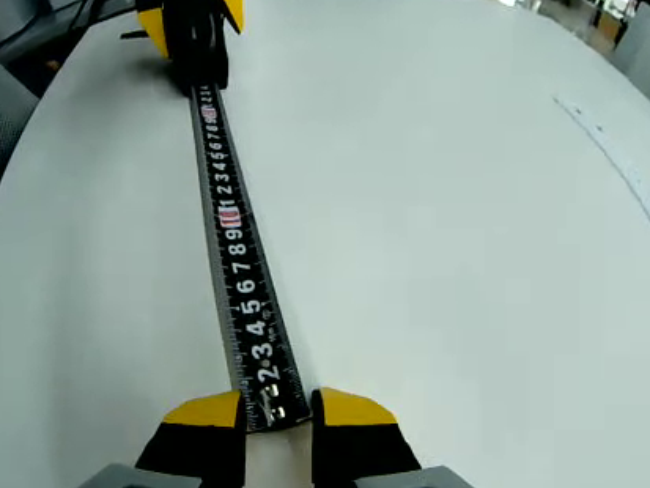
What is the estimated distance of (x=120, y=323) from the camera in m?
0.14

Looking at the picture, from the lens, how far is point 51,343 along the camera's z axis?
12.5 cm

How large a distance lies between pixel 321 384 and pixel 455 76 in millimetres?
303

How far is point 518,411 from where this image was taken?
13.2cm

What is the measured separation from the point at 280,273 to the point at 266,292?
0.02 metres

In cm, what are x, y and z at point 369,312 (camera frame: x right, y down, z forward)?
(2.1, 3.2, 15.5)

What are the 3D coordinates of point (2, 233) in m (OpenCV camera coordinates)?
(-0.226, -0.004, 0.153)

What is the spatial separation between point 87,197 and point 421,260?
209mm

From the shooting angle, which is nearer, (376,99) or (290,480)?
(290,480)

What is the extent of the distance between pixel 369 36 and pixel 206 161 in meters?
0.25

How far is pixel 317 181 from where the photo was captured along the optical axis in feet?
0.64

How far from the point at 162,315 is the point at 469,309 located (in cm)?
15.2

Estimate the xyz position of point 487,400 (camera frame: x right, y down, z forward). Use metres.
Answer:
(0.080, 0.075, 0.135)

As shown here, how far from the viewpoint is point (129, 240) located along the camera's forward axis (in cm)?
16.3

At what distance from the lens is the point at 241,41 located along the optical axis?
0.969 feet

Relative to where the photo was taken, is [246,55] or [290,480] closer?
[290,480]

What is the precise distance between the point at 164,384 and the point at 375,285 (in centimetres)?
10.9

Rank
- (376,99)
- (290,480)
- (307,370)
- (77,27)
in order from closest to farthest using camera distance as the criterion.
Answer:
1. (290,480)
2. (307,370)
3. (376,99)
4. (77,27)

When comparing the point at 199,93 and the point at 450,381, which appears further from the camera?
the point at 199,93

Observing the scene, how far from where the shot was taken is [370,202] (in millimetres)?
190

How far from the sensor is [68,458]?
0.317ft

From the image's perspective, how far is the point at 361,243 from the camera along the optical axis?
0.572ft

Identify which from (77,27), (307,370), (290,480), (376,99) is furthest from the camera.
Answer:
(77,27)
